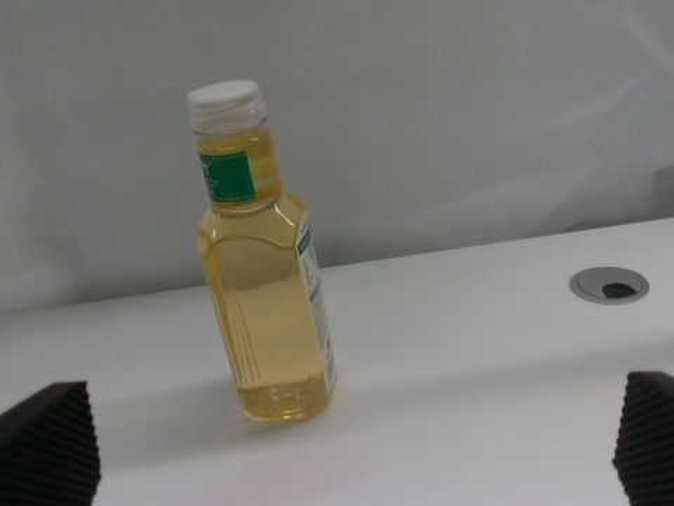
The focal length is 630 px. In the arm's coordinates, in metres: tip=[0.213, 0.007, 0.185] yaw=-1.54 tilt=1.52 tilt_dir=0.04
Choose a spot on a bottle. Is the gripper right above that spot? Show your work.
Bottle: at (254, 239)
Where the gripper would land: below the picture
Gap right in the picture ≈ -0.056 m
Gap up in the picture ≈ 0.212 m
Picture right, in the arm's axes = (cos(yaw), sin(yaw)) = (cos(-1.54), sin(-1.54)) = (0.031, -1.000)
Picture up, in the arm's axes = (-sin(yaw), cos(yaw)) = (1.000, 0.031)
Move = gap right × picture right + gap up × picture up = -0.056 × (0.031, -1.000) + 0.212 × (1.000, 0.031) = (0.210, 0.063) m
Target = tip + move = (0.213, 0.007) + (0.210, 0.063) = (0.423, 0.070) m
Distance to move = √(0.210² + 0.063²) = 0.219 m
Lined up (within 0.02 m)? 0.219 ≥ 0.02, so no
